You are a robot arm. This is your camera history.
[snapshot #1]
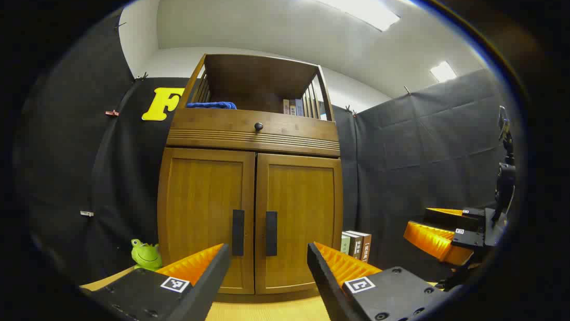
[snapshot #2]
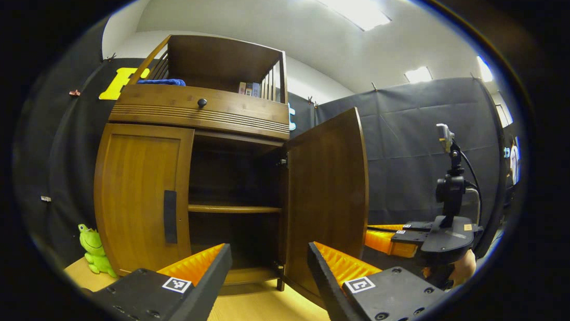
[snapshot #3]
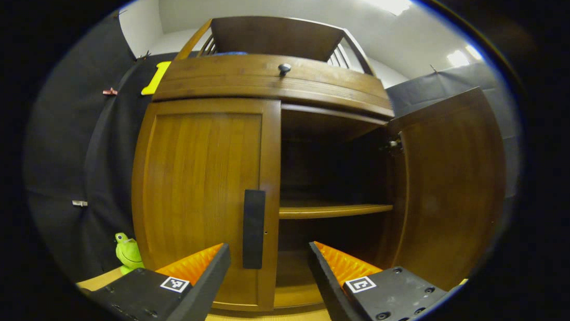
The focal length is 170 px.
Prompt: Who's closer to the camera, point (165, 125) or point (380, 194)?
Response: point (165, 125)

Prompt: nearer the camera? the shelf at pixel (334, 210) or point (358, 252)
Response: the shelf at pixel (334, 210)

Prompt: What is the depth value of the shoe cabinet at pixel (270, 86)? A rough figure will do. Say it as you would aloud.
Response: thirty centimetres

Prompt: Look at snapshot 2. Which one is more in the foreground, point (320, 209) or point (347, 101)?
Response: point (320, 209)

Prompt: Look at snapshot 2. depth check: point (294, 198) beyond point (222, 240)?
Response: nope

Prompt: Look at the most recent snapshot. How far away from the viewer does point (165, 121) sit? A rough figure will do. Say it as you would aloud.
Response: twenty-five centimetres

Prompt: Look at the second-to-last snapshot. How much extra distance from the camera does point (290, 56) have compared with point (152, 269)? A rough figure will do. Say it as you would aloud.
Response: one hundred eighty-five centimetres

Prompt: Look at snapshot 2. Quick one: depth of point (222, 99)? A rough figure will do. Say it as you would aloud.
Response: forty-six centimetres

